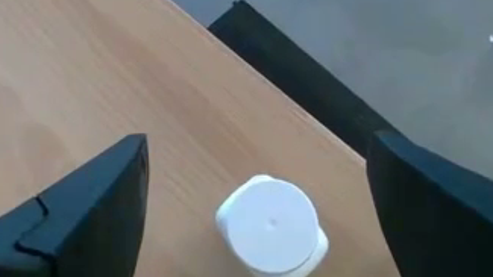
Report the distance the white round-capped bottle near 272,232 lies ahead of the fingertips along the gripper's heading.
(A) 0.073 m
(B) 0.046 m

A

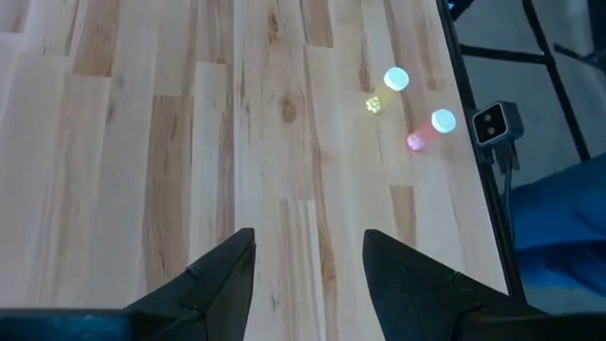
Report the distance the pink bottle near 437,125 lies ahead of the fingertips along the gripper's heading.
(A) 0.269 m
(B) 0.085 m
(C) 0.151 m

A

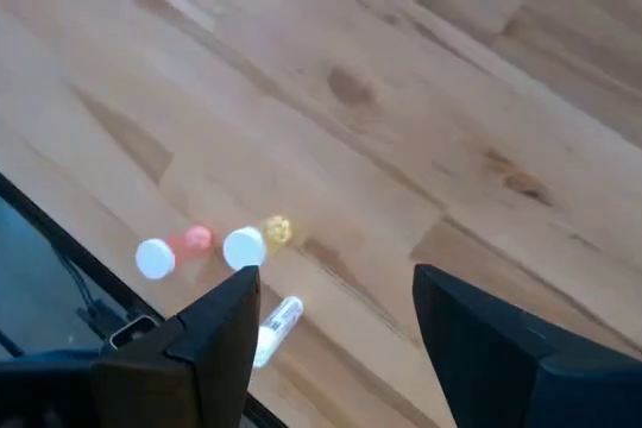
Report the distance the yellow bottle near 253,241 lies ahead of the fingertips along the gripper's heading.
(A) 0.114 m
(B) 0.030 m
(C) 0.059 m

A

